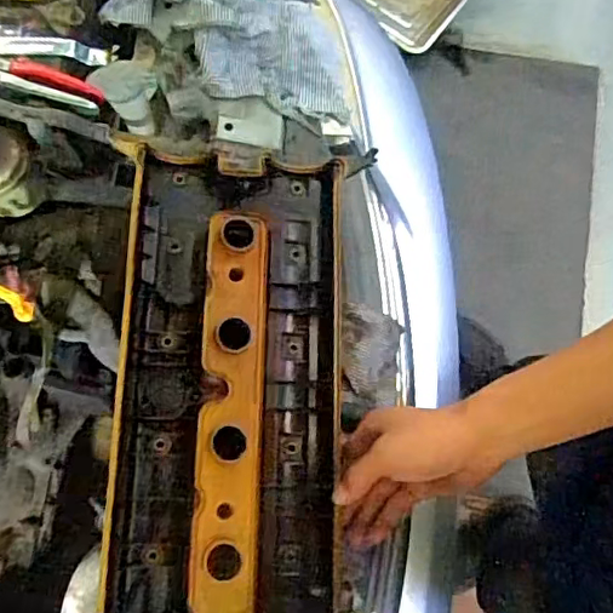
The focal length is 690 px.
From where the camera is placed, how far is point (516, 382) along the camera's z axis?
1.662 feet

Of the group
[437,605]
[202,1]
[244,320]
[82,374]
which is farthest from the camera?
[82,374]

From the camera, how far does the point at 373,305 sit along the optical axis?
734mm

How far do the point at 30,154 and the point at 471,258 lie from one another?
1063 mm

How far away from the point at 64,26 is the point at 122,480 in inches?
20.09

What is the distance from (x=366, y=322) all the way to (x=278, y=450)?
0.178 meters

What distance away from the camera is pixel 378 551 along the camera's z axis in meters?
0.581

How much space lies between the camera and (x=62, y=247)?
0.959 meters

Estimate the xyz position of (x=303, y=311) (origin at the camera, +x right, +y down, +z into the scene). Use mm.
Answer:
(-3, 5, 648)

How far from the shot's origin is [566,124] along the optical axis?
1.676 meters

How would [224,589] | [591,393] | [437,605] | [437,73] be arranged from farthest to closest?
[437,73] → [437,605] → [224,589] → [591,393]

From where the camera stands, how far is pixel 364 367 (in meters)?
0.709

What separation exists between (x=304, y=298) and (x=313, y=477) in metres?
0.166

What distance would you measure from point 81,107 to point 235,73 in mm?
170

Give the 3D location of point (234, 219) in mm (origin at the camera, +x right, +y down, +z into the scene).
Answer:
(-66, -79, 624)

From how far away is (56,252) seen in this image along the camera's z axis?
959 mm

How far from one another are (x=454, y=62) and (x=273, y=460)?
4.489 ft

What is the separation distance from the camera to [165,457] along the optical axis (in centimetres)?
60.8

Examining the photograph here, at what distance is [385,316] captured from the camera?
2.412 feet

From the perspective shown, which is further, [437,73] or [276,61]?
[437,73]

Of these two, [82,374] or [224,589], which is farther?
[82,374]

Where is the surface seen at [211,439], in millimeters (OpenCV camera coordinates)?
(-80, 111, 572)
